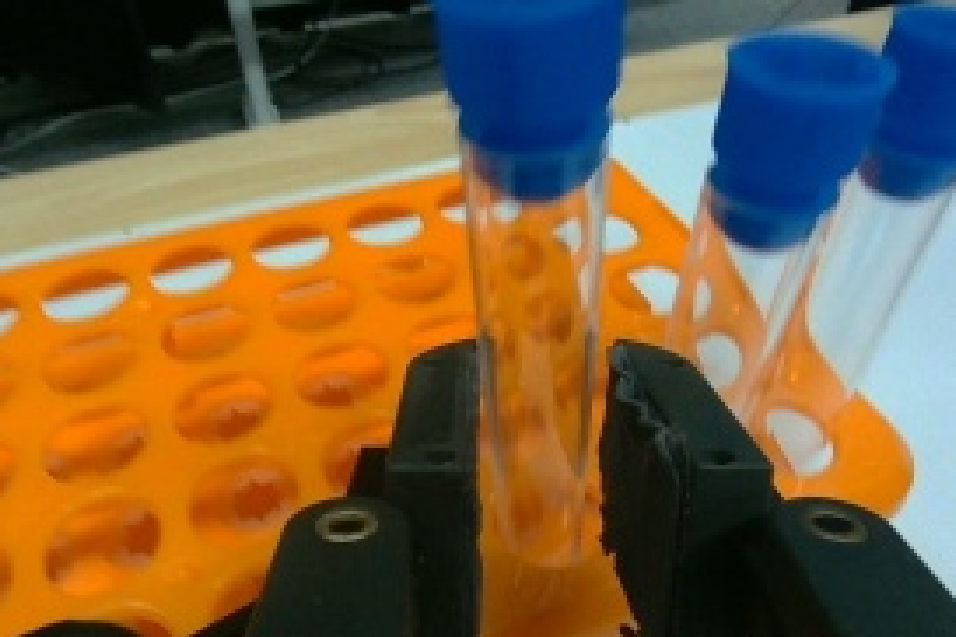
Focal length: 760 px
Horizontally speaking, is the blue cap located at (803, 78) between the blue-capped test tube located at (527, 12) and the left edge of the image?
no
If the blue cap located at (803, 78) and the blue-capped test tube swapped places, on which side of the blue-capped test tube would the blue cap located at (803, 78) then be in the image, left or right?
left
